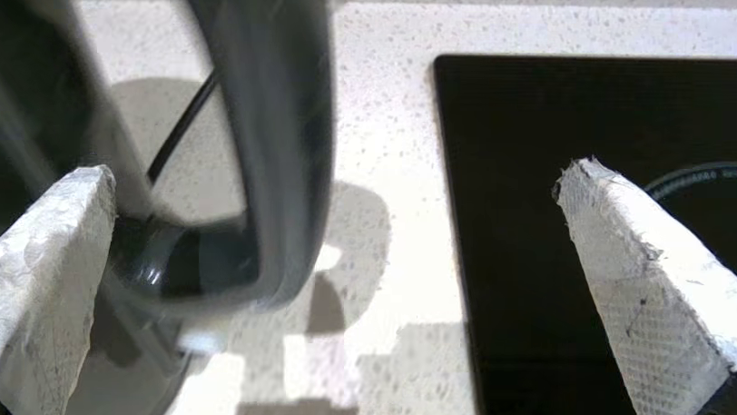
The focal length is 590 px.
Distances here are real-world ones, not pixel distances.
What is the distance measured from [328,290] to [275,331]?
0.103 ft

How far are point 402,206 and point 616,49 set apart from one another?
181mm

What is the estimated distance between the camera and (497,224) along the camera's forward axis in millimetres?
298

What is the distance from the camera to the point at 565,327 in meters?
0.272

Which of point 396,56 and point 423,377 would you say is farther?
point 396,56

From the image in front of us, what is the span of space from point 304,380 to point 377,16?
235 mm

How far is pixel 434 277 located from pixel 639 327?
0.185 meters

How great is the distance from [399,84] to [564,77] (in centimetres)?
9.5

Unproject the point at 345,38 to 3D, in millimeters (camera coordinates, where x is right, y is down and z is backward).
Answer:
(-15, -104, -365)

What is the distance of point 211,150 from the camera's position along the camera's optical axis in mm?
310

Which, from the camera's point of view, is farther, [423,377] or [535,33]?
[535,33]

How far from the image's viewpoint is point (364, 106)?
337 mm

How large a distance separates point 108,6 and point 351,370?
0.898 ft

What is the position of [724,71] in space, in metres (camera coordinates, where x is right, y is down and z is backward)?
(0.207, -0.080, -0.376)

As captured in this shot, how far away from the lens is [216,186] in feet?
0.976

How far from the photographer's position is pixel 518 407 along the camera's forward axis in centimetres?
24.9

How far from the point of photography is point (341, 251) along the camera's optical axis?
11.18 inches

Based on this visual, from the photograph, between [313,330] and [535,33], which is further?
[535,33]

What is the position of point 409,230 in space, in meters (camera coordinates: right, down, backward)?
(0.020, 0.011, -0.295)

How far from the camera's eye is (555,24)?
38.8cm

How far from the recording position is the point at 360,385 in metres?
0.249
